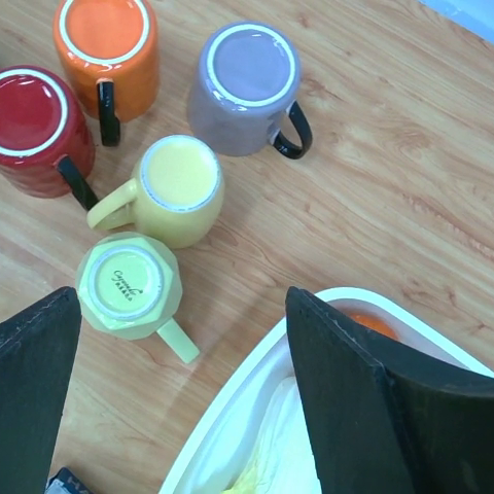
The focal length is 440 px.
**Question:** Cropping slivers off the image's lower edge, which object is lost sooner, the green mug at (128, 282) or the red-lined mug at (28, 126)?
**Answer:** The green mug

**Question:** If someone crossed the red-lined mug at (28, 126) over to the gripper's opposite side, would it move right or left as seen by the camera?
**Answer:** Right

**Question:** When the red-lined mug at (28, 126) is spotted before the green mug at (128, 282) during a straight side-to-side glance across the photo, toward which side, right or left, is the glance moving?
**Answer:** Right

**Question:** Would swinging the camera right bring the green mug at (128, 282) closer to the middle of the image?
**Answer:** No

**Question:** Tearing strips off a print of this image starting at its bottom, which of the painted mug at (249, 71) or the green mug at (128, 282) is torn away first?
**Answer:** The green mug

